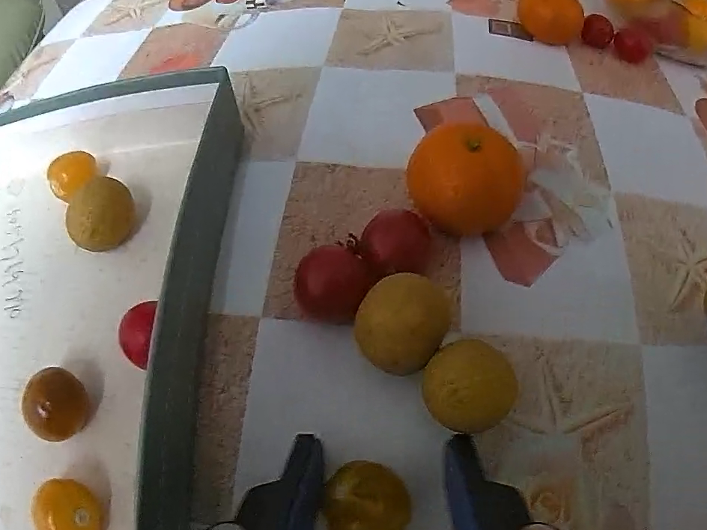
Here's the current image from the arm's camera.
closest between the tray @ (19, 302) and the yellow fruit @ (469, 383): yellow fruit
the yellow-green fruit @ (99, 221) depth from viewpoint (cm): 13
